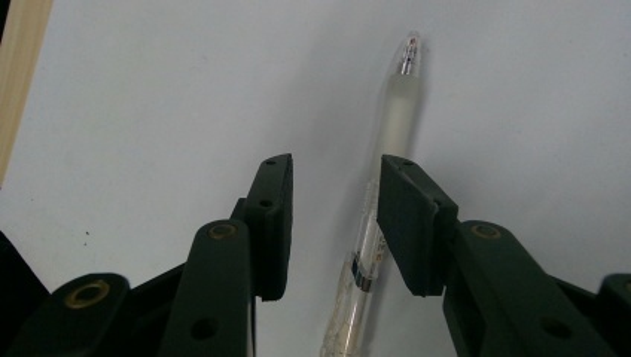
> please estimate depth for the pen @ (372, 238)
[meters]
0.13 meters
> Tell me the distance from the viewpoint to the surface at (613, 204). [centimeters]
10 centimeters
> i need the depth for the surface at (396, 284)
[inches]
5 inches
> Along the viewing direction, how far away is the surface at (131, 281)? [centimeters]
19 centimeters
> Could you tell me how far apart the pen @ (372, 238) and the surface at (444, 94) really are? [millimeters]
60 millimeters
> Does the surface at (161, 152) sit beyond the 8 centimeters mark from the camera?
yes
